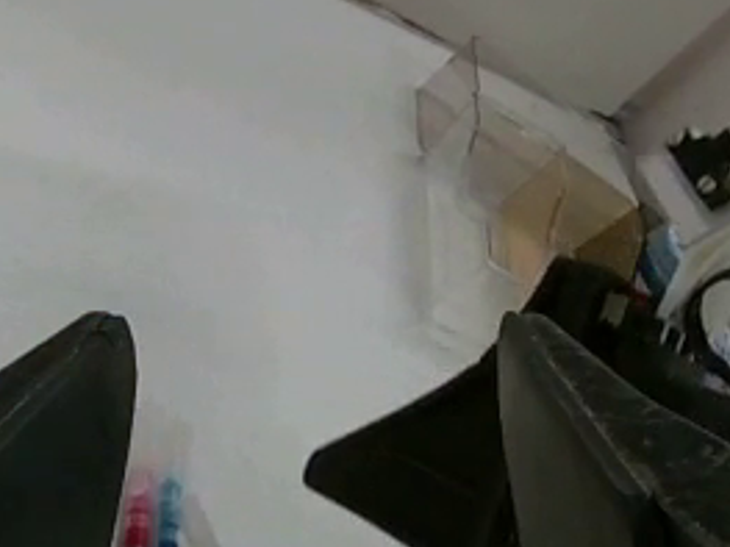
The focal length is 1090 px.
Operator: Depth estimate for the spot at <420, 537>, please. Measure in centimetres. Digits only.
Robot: 33.9
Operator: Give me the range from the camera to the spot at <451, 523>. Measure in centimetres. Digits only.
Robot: 33.4
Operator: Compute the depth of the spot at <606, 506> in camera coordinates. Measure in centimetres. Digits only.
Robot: 8.9
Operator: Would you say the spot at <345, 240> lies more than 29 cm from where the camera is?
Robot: yep
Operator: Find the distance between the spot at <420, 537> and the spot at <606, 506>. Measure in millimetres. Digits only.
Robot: 257
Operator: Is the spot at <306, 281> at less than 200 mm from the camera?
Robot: nope
